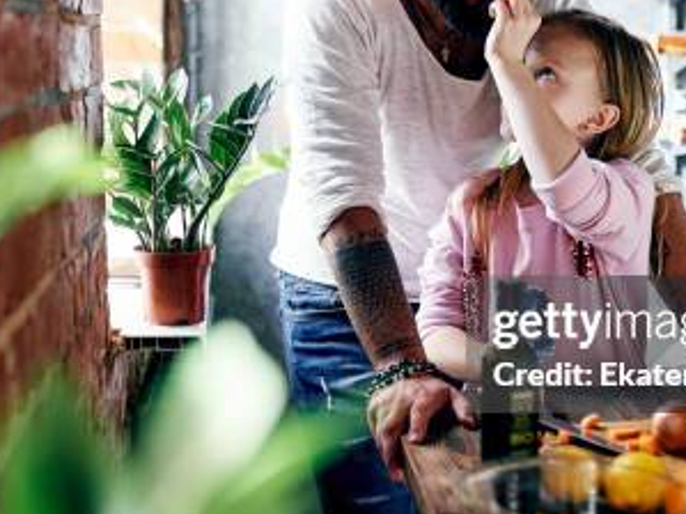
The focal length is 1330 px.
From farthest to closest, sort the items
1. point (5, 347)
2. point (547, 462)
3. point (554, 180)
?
point (554, 180)
point (547, 462)
point (5, 347)

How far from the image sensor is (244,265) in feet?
12.0

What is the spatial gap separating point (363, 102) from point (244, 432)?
1620mm

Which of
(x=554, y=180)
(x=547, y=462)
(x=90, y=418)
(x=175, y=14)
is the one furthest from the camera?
(x=175, y=14)

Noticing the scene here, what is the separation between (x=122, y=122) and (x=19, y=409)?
4.57 ft

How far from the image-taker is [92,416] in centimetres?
154

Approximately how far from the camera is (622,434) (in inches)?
57.6

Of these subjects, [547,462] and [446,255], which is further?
[446,255]

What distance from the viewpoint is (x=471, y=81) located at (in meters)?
2.23

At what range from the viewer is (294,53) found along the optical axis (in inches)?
85.2

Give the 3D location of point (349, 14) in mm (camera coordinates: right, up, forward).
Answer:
(11, 398, 2166)

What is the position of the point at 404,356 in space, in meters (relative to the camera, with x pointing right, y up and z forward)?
(0.08, -0.14, 1.83)

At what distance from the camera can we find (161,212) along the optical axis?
2.37m

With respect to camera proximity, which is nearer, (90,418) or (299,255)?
(90,418)

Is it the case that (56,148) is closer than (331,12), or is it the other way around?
(56,148)

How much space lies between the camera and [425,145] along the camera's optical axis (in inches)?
88.8

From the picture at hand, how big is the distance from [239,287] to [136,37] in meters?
0.91

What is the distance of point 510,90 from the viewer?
1.91 metres

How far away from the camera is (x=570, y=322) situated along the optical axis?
190cm

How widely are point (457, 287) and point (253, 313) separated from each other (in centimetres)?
176

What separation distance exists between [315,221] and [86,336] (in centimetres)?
56

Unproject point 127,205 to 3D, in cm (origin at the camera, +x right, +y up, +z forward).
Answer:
(-38, 9, 234)

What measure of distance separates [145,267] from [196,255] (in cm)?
9
